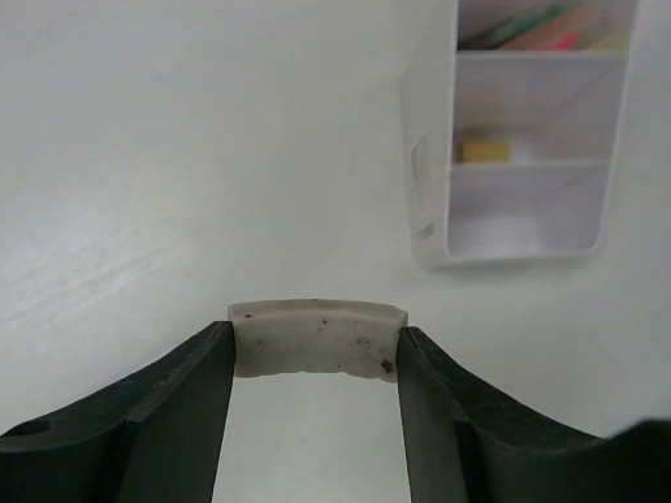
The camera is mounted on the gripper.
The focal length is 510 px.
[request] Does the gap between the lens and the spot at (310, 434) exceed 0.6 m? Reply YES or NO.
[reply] NO
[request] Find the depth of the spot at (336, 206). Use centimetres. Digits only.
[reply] 35.3
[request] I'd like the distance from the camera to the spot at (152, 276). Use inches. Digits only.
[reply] 13.1
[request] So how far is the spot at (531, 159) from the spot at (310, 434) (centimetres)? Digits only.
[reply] 24.6
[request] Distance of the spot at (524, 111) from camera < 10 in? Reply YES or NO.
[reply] NO
